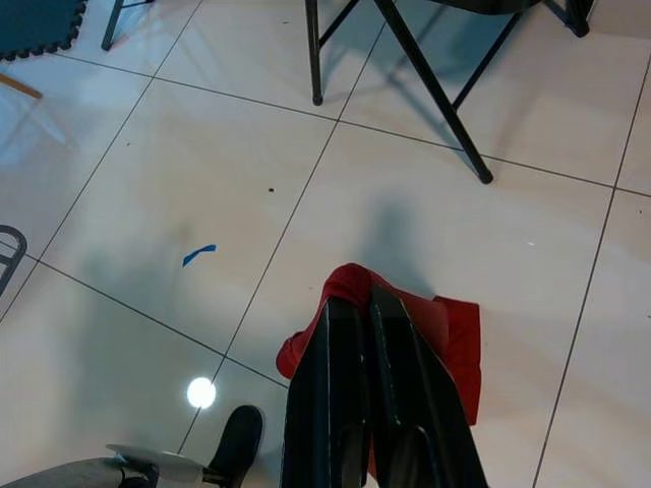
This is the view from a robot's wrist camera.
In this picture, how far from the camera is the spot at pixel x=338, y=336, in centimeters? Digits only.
8.0

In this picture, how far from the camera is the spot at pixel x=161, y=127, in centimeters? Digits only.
102.9

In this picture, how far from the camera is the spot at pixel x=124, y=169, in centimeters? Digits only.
101.3

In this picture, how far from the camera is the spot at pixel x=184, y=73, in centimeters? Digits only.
107.1

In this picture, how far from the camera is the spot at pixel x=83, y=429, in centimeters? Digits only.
82.3

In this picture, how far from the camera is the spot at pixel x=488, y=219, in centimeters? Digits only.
75.8

